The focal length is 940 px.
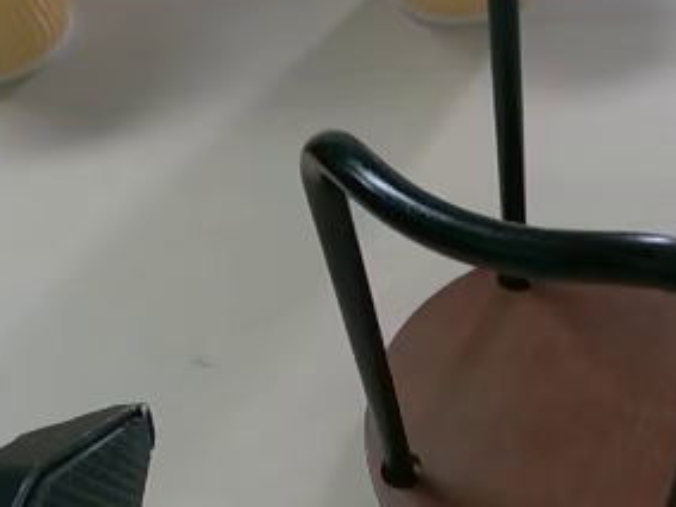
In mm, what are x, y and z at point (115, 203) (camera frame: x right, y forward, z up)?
(-74, 320, 16)

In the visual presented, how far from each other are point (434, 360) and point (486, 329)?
0.017 meters

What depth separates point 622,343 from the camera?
0.239 metres

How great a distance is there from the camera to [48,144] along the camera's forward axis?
34.5cm

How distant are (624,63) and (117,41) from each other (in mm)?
191

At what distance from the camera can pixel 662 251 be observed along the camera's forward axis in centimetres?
11.0

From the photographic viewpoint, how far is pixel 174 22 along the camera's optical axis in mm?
375

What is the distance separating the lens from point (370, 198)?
126 millimetres

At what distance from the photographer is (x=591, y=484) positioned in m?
0.215

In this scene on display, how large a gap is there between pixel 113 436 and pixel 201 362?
18.3 cm

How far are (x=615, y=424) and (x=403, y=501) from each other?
0.055 m

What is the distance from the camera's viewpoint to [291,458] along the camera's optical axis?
0.247 m

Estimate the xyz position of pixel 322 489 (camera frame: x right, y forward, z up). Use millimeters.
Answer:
(-4, 240, -61)

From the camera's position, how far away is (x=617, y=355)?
0.237 meters

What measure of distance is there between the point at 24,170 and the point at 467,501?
20.4cm

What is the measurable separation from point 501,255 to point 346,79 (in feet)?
0.764

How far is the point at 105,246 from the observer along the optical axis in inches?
12.17

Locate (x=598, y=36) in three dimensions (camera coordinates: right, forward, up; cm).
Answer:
(9.1, 33.0, 7.5)
